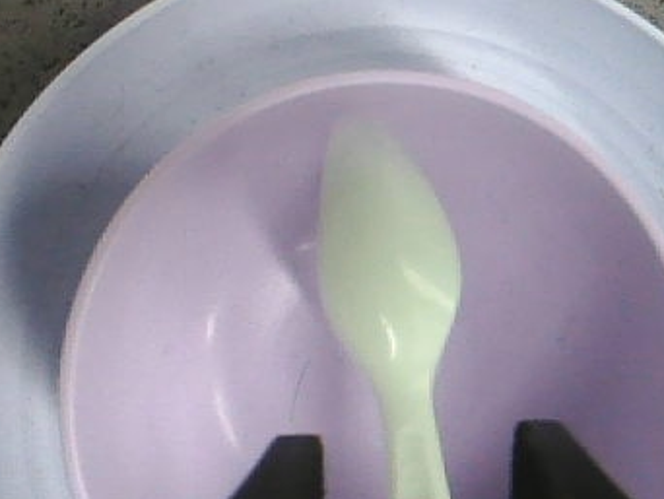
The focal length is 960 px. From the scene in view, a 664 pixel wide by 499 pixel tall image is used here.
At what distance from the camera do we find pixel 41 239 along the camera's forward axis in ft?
0.744

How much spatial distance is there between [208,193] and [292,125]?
2.5cm

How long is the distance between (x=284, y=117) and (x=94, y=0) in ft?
0.238

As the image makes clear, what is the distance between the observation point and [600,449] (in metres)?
0.221

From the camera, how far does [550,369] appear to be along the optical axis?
24.3 centimetres

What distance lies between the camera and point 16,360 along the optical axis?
0.224m

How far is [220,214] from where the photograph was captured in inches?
9.19

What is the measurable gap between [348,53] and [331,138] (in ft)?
0.100

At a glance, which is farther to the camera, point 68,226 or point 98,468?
point 68,226

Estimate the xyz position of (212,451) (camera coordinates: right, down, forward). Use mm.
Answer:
(-29, 50, 238)

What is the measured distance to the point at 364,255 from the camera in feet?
0.715

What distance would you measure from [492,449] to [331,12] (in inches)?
4.65

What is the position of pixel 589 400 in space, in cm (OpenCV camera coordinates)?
(6.3, 3.7, 23.0)

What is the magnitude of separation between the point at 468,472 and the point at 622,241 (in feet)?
0.234

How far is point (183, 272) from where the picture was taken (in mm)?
231

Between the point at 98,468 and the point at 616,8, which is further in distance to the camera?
the point at 616,8

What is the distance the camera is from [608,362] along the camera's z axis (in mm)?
227

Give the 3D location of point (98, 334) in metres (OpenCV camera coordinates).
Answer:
(-0.048, 0.018, 0.202)

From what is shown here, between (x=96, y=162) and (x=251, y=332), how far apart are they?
2.21 inches

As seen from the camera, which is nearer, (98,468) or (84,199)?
(98,468)

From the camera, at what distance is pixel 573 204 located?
0.222 metres
